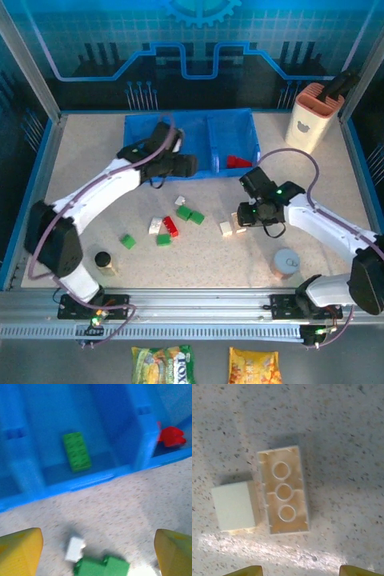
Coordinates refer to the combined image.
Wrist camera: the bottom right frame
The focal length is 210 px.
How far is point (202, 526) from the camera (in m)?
0.191
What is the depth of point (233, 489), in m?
0.165
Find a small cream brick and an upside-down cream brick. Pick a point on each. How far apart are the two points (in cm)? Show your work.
Small cream brick: pixel (235, 506), depth ≈ 16.7 cm
Upside-down cream brick: pixel (282, 489), depth ≈ 15.5 cm
Difference in the image plane ≈ 4.0 cm
Depth difference = 16.7 - 15.5 = 1.2 cm
Straight-line distance = √(difference in the image plane² + depth difference²) = √(4.0² + 1.2²) = 4.2 cm
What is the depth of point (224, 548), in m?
0.192
